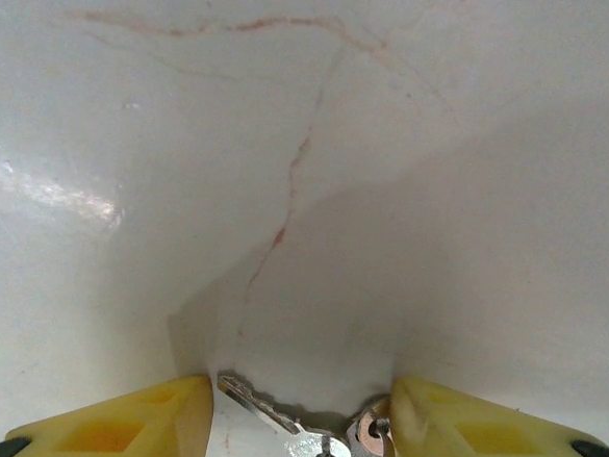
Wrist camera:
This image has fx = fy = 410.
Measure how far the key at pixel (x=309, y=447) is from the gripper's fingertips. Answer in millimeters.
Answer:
approx 15 millimeters
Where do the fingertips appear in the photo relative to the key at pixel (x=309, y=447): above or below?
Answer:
above
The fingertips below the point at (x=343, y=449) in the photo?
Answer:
no
